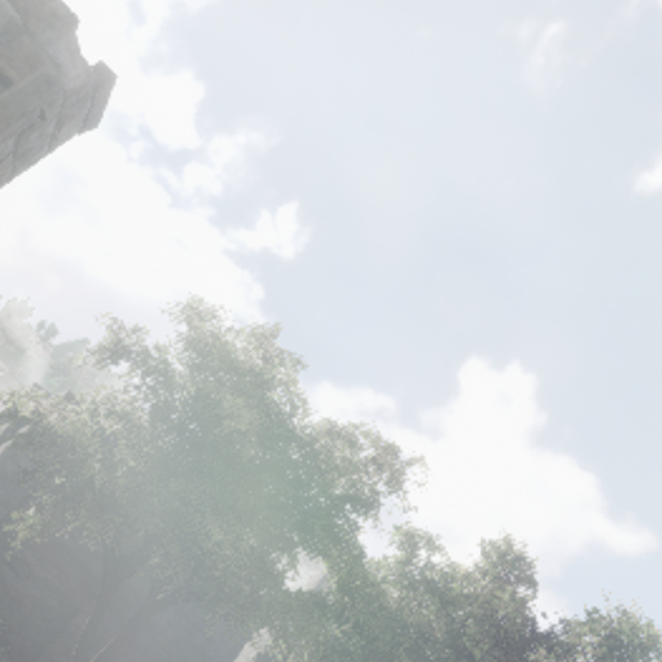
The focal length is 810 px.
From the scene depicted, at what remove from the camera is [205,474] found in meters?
17.8

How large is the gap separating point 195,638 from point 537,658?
14955 mm

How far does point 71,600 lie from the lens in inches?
987

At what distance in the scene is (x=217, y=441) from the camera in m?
17.6

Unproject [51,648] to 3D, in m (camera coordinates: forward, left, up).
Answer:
(24.46, 7.30, -8.47)

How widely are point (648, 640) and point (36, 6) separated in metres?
14.8

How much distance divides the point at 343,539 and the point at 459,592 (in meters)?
3.77

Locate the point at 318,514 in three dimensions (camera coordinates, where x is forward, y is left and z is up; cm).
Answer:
(1902, 10, -406)

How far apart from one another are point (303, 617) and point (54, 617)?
377 inches

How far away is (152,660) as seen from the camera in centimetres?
2600

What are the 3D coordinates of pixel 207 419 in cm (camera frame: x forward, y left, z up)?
(1832, 248, -180)

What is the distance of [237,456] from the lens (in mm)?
17721

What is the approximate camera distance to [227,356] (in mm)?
17646

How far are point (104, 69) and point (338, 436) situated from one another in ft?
41.9

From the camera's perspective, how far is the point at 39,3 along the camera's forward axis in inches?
392

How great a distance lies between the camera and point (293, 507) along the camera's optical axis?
725 inches

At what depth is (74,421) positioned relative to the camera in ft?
58.4

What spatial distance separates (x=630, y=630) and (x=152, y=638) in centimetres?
1576
